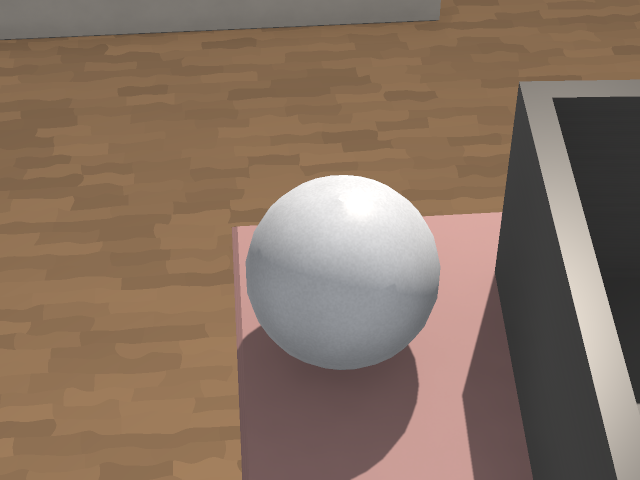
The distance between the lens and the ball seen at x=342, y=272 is 0.34 m.
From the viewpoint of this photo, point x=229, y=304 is 1.50 m away.
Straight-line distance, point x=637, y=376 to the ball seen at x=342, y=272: 0.10 m.
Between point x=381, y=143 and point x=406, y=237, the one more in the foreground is point x=406, y=237.
